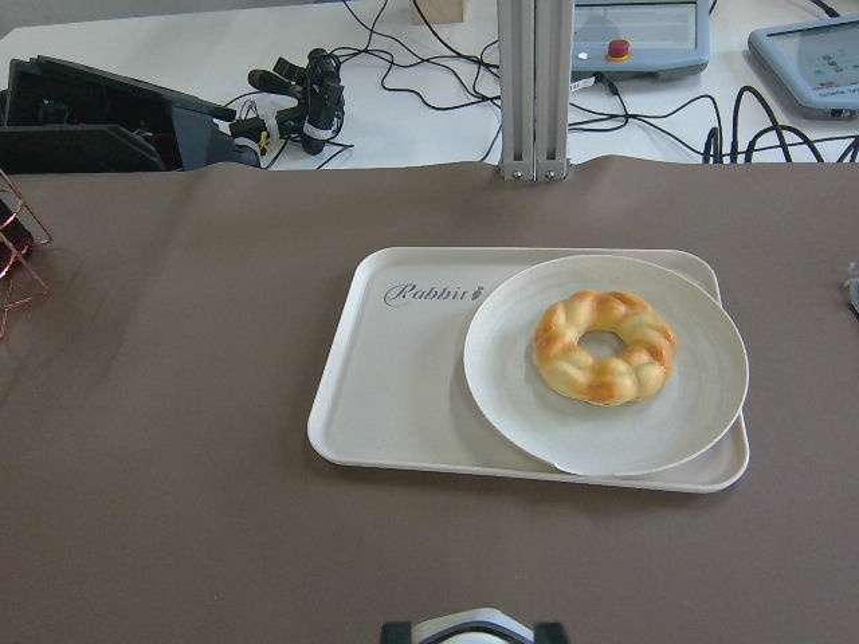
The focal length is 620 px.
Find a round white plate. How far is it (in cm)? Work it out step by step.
Pixel: (642, 436)
Edges: (465, 365), (746, 365)
Size in the image = 746 − 465 = 281 px
Actual size ≈ 19.7 cm
Distance from the camera = focal length × actual size / size in the image = 620 × 19.7 / 281 = 43.5 cm
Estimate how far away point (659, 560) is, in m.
0.38
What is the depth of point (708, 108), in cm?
84.6
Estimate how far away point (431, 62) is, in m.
1.04
